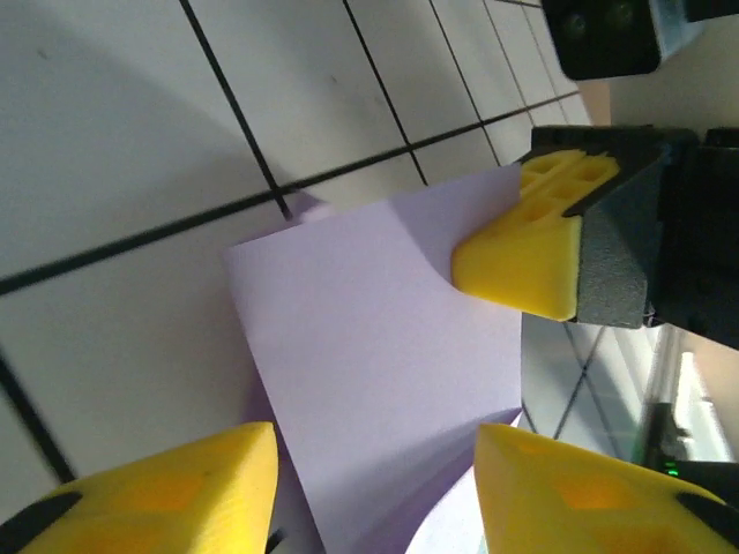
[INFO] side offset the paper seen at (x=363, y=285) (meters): 0.003 left
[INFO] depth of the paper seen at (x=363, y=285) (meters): 0.132
